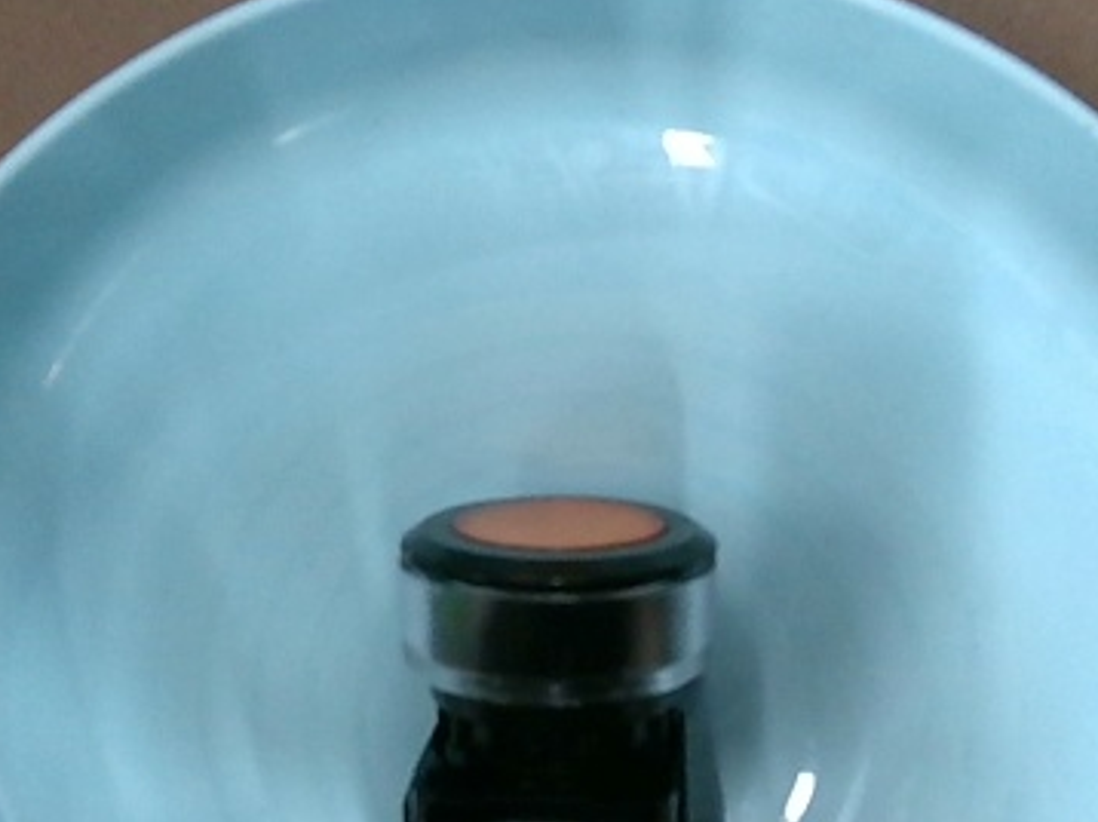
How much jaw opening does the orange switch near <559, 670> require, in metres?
0.031
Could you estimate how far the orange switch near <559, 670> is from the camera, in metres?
0.119
